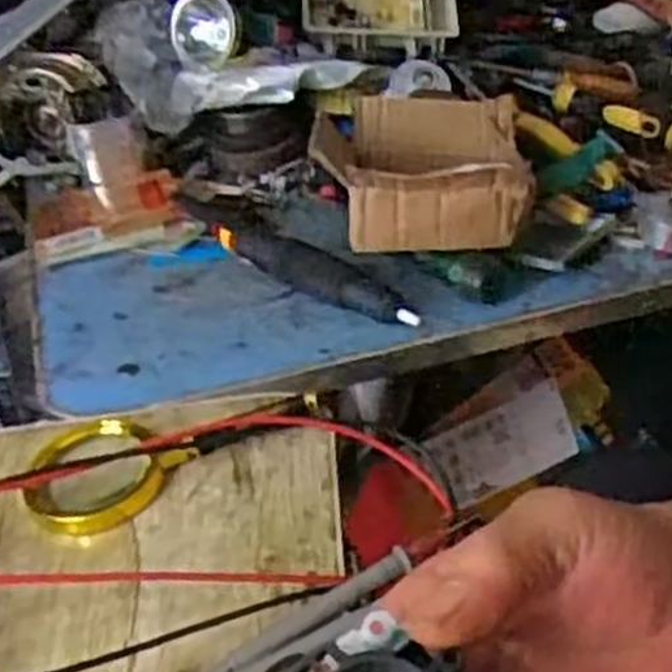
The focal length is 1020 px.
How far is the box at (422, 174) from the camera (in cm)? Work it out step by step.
Edge pixels: (314, 159), (525, 159)
True size ≈ 13.2 cm
Size in the image = 525 - 314 = 211 px
Distance = focal length * true size / size in the image = 1020 * 13.2 / 211 = 63.8 cm
